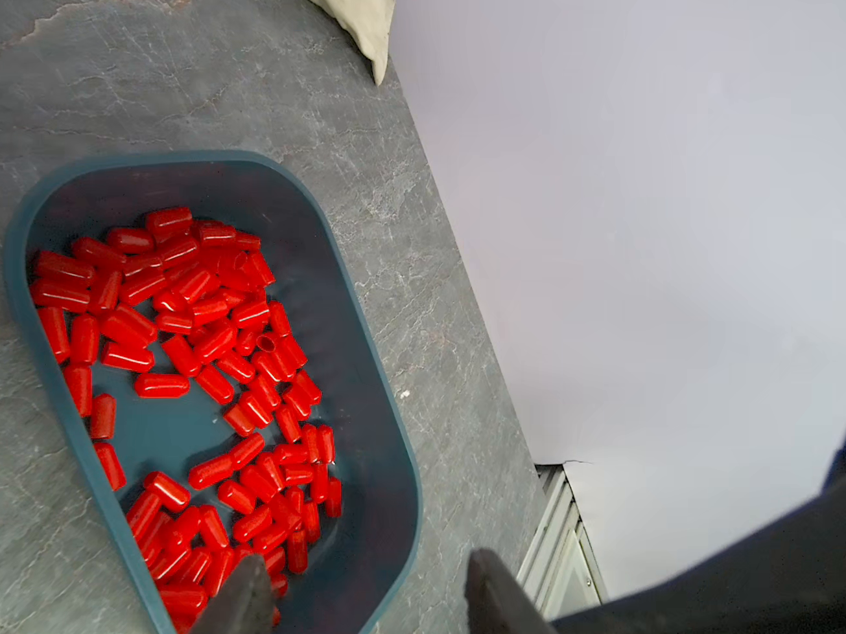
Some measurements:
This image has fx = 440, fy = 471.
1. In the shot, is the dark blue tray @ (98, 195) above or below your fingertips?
In the shot, the dark blue tray @ (98, 195) is above the fingertips.
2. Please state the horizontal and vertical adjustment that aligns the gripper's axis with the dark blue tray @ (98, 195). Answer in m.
The gripper should go 0.116 m to the left and 0.051 m up.
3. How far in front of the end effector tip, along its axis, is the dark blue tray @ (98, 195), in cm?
13.6 cm in the pointing direction.
